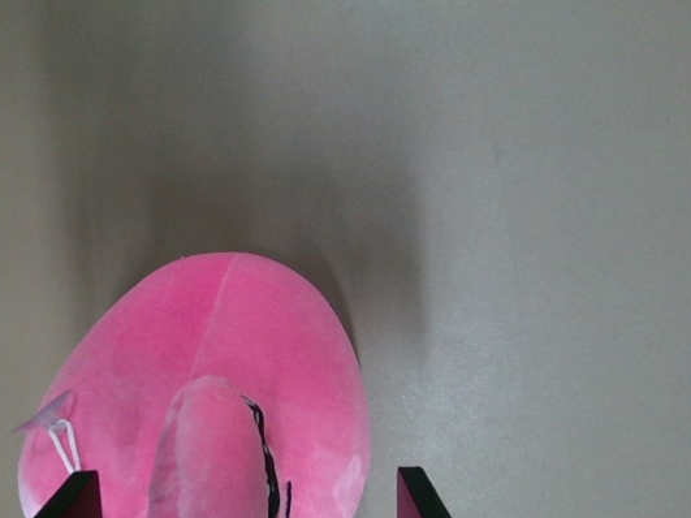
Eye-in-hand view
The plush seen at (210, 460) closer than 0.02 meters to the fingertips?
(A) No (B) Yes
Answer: A
